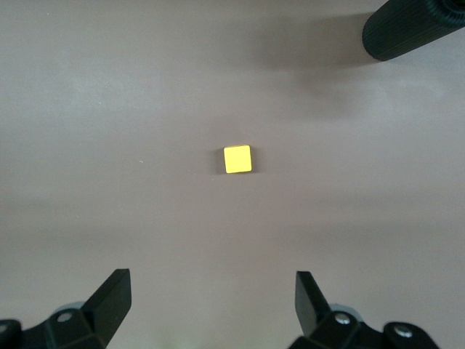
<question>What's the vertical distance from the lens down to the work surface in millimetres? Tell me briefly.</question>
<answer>The camera is at 589mm.</answer>
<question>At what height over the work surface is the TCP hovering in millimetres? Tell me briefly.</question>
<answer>I'd estimate 438mm.</answer>
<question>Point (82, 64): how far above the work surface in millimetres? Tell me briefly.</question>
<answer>Its height is 0mm.</answer>
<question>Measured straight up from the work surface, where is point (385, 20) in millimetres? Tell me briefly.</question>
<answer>Its height is 99mm.</answer>
